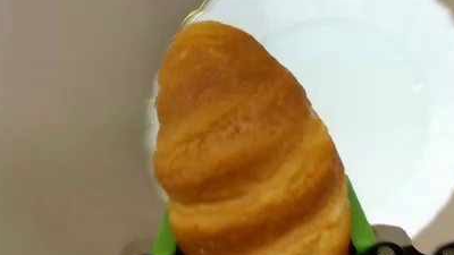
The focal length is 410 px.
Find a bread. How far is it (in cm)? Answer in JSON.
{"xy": [249, 169], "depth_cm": 9.6}
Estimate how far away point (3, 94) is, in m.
0.250
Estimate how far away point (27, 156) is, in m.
0.264
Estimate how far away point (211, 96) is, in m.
0.099
